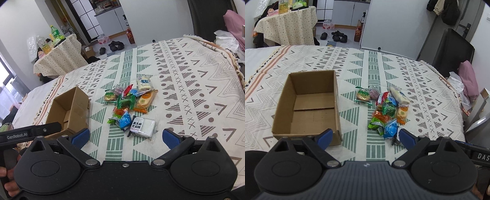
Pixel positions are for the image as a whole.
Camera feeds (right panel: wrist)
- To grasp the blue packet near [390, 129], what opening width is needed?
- That'd be about 39 millimeters.
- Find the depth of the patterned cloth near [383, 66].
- That's 569 millimeters.
